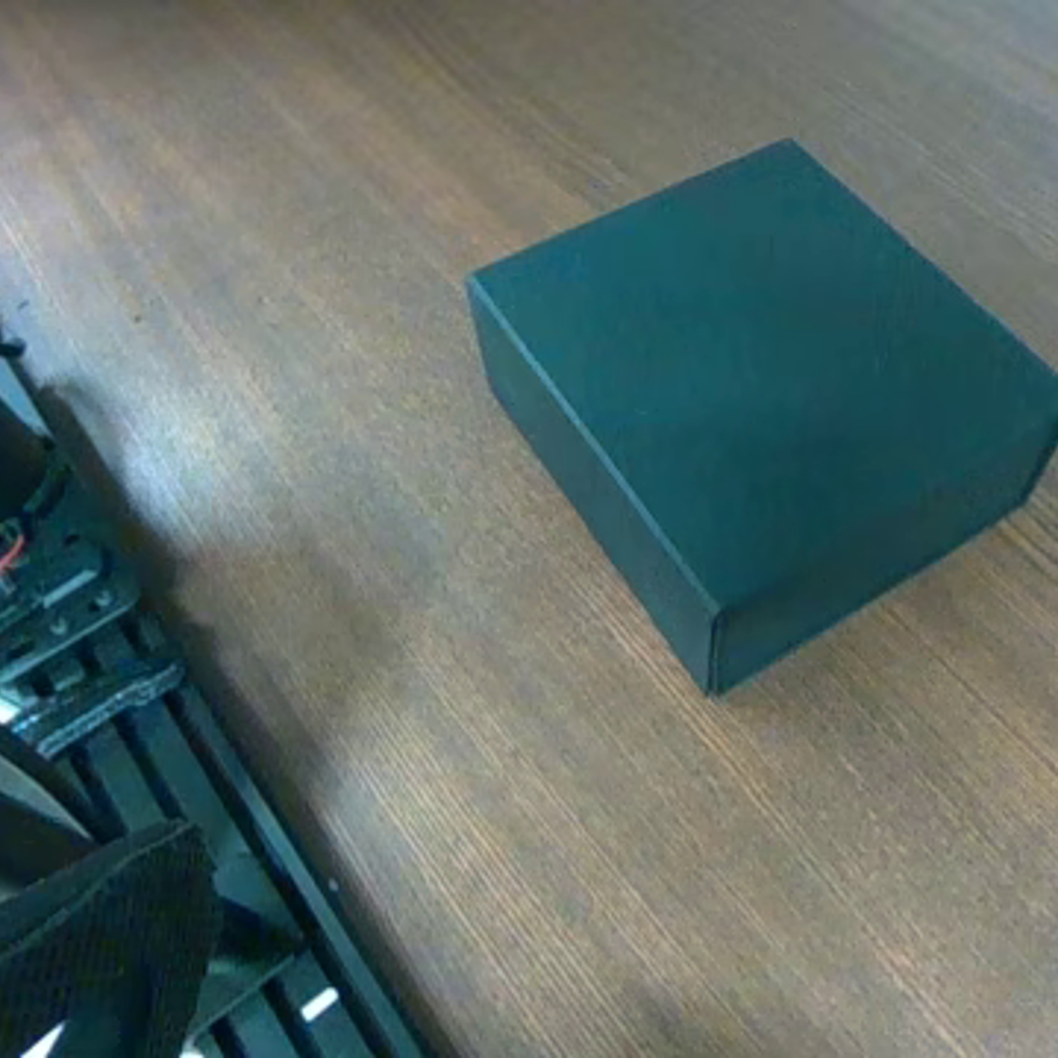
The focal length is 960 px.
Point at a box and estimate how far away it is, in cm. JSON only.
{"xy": [789, 415], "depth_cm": 38.6}
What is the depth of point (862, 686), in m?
0.413
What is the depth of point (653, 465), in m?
0.374
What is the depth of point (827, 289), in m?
0.423
